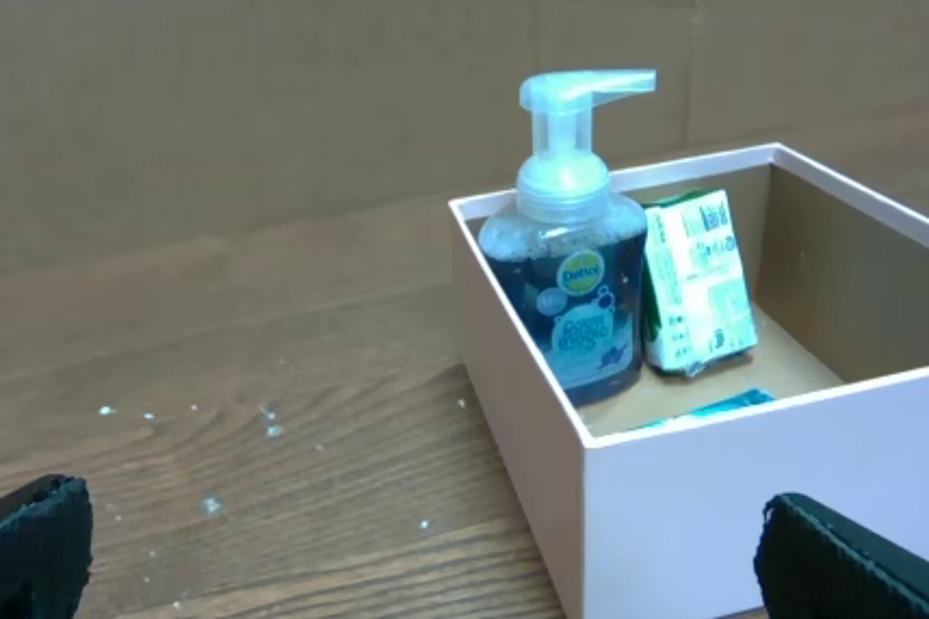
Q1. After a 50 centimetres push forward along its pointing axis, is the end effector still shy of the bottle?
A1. No

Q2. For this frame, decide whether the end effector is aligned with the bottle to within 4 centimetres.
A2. No

